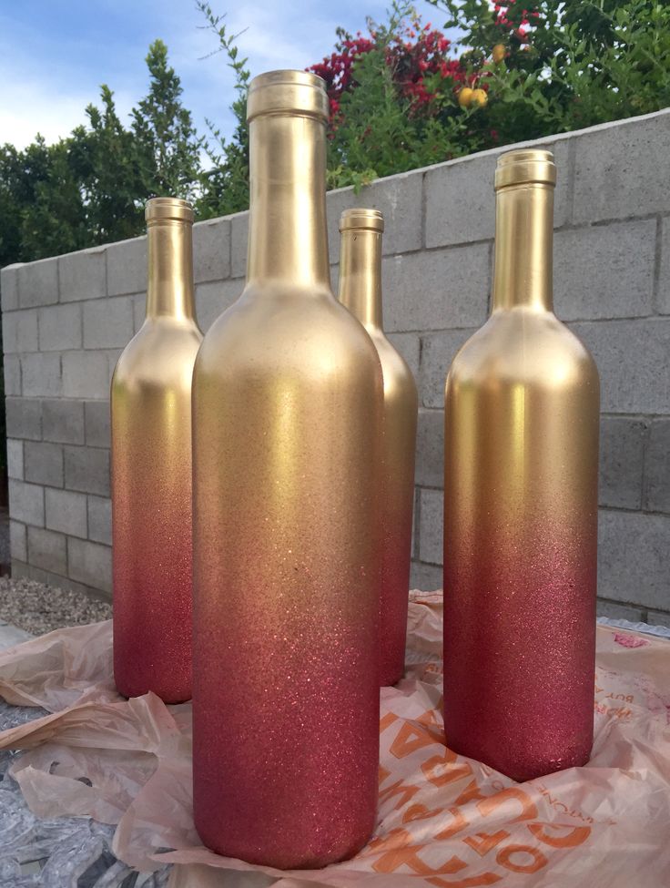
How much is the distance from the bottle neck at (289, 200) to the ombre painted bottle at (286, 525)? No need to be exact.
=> 12 cm
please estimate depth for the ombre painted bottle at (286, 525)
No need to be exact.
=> 39 cm
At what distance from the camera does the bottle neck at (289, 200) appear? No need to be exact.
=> 40 cm
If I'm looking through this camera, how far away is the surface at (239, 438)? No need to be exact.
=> 39 cm
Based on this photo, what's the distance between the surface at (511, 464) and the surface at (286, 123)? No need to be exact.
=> 17 cm
